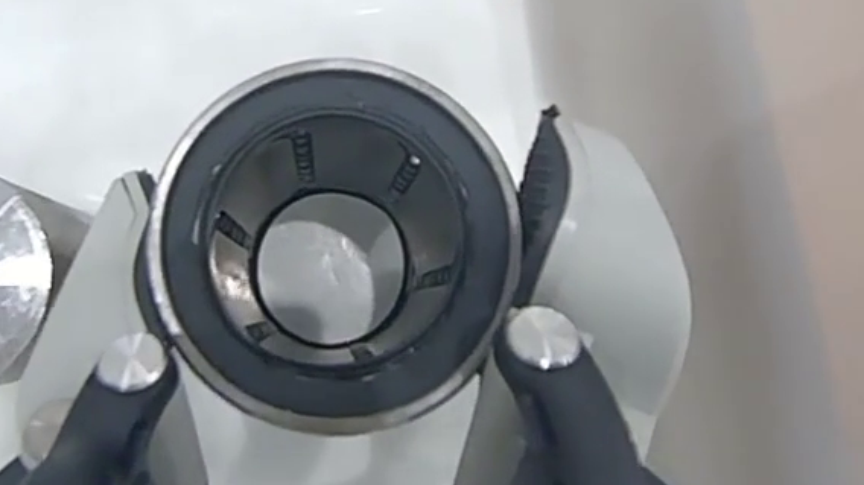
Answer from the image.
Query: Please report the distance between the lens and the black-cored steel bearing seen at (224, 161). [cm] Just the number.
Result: 10.4
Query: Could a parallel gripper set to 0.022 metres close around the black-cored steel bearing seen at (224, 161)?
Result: no
